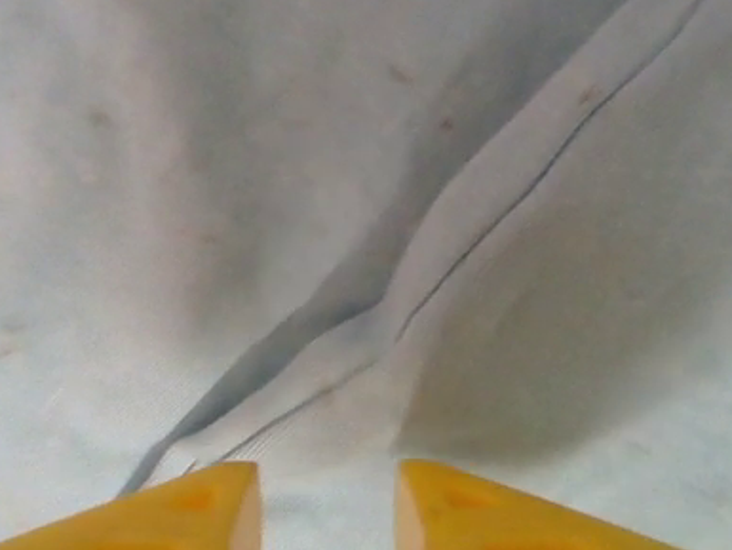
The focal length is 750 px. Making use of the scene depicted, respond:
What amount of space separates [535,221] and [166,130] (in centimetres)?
5.0

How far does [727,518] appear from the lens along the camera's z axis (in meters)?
0.11

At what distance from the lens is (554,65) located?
83 millimetres

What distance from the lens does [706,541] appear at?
110 millimetres

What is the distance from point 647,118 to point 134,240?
7.2cm

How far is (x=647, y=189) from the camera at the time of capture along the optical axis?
0.09 meters

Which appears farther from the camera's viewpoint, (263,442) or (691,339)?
(263,442)

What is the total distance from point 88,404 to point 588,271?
0.289 feet

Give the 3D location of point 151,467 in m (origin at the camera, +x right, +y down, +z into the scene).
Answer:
(-0.039, 0.034, 0.134)

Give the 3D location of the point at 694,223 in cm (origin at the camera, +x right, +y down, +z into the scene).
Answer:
(3.8, -0.6, 8.8)

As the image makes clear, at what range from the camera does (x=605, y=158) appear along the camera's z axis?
8.6 cm

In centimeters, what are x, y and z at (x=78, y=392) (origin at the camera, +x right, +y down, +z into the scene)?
(-5.1, 2.1, 13.0)

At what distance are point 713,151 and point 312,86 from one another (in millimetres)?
47

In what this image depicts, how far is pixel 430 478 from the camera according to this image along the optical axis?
0.280ft

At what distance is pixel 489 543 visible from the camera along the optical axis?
73mm

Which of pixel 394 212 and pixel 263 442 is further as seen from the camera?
pixel 263 442

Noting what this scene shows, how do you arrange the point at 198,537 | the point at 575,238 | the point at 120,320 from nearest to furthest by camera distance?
the point at 198,537, the point at 575,238, the point at 120,320

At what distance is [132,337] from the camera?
0.12 m

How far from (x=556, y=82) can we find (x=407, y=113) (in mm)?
18

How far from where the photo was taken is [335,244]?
10.1 cm

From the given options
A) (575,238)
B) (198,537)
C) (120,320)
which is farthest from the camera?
(120,320)

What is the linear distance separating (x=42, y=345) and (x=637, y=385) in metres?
0.10

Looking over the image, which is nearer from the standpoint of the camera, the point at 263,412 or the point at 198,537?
the point at 198,537
